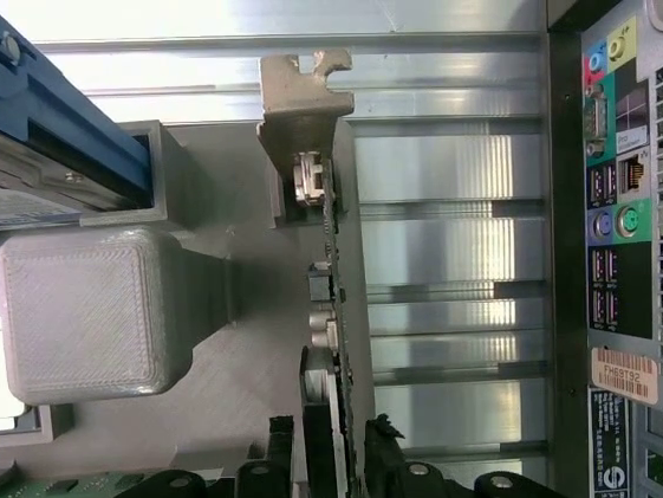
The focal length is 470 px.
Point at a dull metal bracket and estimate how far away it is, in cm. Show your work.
Location: (301, 109)
Edge pixels: (264, 117), (350, 113)
Span in the image = sqrt((350 - 264)^2 + (117 - 113)^2) = 86 px
True span ≈ 1.8 cm
Depth = focal length * true span / span in the image = 470 * 1.8 / 86 = 9.8 cm
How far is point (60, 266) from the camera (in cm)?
7.4
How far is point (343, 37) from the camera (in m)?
0.220
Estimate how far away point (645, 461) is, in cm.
20.3
